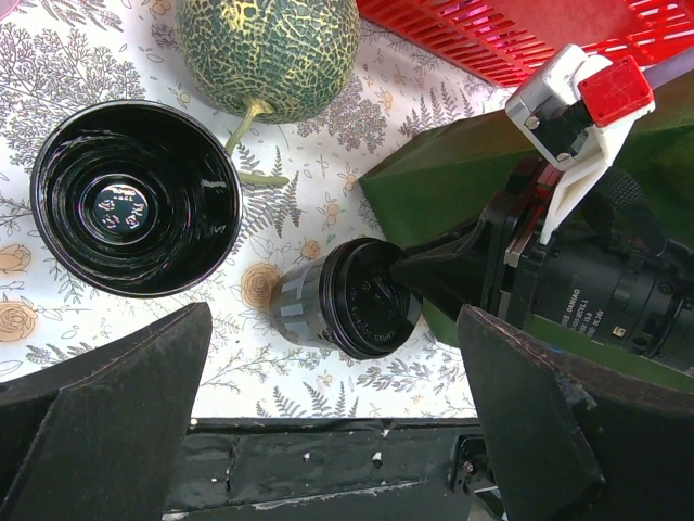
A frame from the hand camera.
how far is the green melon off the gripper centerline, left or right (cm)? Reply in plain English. Compared with the fingertips, the green melon sits off to the side by 3.8 centimetres to the left.
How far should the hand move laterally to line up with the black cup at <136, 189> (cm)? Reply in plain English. Measured left/right from the fingertips, the black cup at <136, 189> sits 12.8 centimetres to the left.
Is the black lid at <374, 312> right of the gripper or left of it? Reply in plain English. To grasp the black lid at <374, 312>, the jaws have to slide right.
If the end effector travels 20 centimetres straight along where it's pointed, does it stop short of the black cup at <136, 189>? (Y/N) N
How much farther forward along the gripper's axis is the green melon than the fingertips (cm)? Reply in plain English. The forward distance from the fingertips along the approach axis to the green melon is 16.5 centimetres.
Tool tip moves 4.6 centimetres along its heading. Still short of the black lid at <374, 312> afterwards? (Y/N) Y
